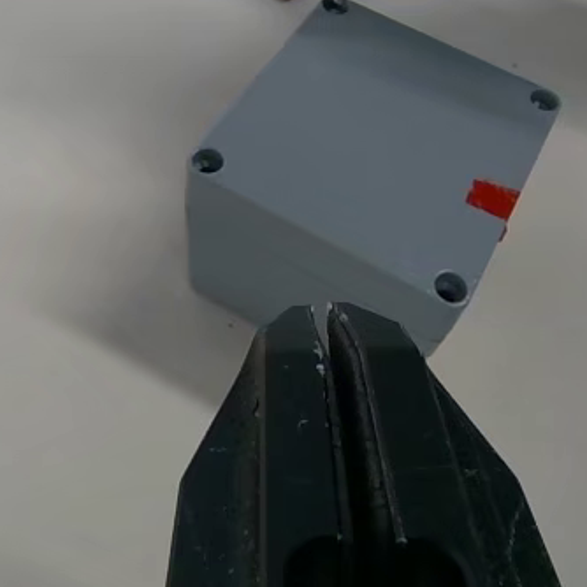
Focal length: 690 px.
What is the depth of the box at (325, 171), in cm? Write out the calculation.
Physical size ≈ 6.9 cm
Edge pixels: (217, 121), (493, 249)
Size in the image = √((493 - 217)² + (249 - 121)²) = 304 px
Distance from the camera = focal length × physical size / size in the image = 690 × 6.9 / 304 = 15.7 cm
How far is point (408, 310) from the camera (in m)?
0.153
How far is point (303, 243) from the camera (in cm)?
15.6
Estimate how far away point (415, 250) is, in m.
0.151
